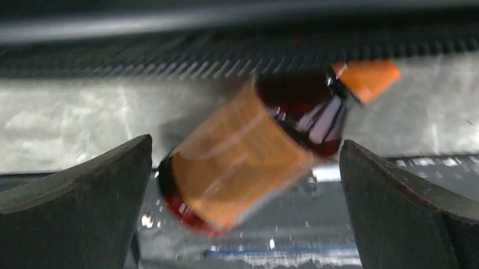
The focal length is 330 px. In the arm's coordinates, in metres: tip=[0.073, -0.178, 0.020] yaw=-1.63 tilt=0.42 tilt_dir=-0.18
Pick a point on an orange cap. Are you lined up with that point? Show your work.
Orange cap: pixel (368, 78)
Going straight down, the gripper lands at: (244, 144)
Gap right in the image ~ 0.042 m
Gap up in the image ~ 0.042 m
Image right, in the arm's axes = (cos(yaw), sin(yaw)) = (cos(-1.63), sin(-1.63)) = (-0.059, -0.998)
Image up, in the arm's axes = (-sin(yaw), cos(yaw)) = (0.998, -0.059)
Move = gap right * image right + gap up * image up = 0.042 * (-0.059, -0.998) + 0.042 * (0.998, -0.059) = (0.039, -0.044) m
New position = tip + move = (0.073, -0.178) + (0.039, -0.044) = (0.112, -0.222) m
Length of the move = sqrt(0.039**2 + (-0.044)**2) = 0.059 m
Lined up (within 0.02 m)? 0.059 >= 0.02, so no
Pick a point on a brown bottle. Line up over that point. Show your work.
Brown bottle: pixel (280, 126)
Going straight down, the gripper lands at: (244, 144)
Gap right in the image ~ 0.011 m
Gap up in the image ~ 0.027 m
Image right, in the arm's axes = (cos(yaw), sin(yaw)) = (cos(-1.63), sin(-1.63)) = (-0.059, -0.998)
Image up, in the arm's axes = (-sin(yaw), cos(yaw)) = (0.998, -0.059)
Move = gap right * image right + gap up * image up = 0.011 * (-0.059, -0.998) + 0.027 * (0.998, -0.059) = (0.026, -0.013) m
New position = tip + move = (0.073, -0.178) + (0.026, -0.013) = (0.099, -0.191) m
Length of the move = sqrt(0.026**2 + (-0.013)**2) = 0.029 m
Lined up before moving (within 0.02 m)? 0.029 >= 0.02, so no
